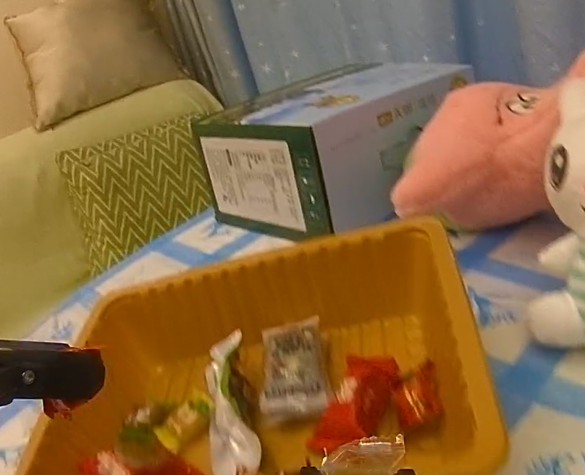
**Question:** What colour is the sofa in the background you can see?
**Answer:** Light green

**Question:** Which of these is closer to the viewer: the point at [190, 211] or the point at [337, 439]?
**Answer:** point at [337, 439]

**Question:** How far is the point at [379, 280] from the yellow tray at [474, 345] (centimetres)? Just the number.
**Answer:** 13.1

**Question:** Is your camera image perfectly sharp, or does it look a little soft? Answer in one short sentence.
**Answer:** The image looks a little soft, with fine details such as the printing on the box blurred.

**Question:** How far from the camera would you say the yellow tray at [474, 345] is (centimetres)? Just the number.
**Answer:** 25.4

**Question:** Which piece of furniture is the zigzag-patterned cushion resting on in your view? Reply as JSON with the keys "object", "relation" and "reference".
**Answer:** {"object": "zigzag-patterned cushion", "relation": "on", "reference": "sofa"}

